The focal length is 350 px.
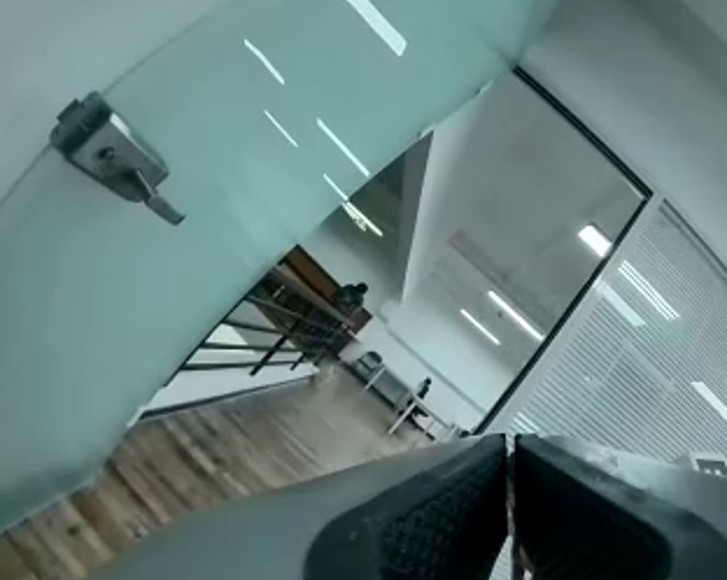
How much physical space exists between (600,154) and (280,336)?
293.4 cm

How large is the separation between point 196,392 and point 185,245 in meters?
1.806

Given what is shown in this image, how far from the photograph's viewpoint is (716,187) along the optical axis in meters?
1.067

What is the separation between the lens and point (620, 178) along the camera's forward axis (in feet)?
3.970

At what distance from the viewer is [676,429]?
101.4 centimetres

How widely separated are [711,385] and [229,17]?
76.56 inches

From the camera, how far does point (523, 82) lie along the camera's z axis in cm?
128.9

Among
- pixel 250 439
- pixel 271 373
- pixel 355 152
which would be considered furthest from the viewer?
pixel 271 373

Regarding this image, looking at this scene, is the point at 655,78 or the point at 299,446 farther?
the point at 299,446

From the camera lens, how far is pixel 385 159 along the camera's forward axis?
1.219 metres

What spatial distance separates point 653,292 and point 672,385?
1.379 feet

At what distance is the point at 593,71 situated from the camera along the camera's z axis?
1187mm

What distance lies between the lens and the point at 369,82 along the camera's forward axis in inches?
28.67

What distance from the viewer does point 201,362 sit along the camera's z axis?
2.273 meters

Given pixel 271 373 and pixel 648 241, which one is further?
pixel 271 373

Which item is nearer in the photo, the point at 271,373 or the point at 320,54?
the point at 320,54

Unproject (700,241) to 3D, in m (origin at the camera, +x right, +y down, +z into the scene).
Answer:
(1.501, -0.220, 1.099)

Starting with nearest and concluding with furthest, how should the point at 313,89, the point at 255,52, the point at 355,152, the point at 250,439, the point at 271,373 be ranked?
the point at 255,52 → the point at 313,89 → the point at 355,152 → the point at 250,439 → the point at 271,373

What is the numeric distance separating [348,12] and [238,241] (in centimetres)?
57.9

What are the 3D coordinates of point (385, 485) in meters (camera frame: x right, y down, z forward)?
(0.003, 0.047, 0.082)

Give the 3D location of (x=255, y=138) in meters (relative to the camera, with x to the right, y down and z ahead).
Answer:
(-0.203, -0.260, 0.627)

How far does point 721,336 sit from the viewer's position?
104.3 centimetres

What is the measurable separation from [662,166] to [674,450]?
130.0 cm
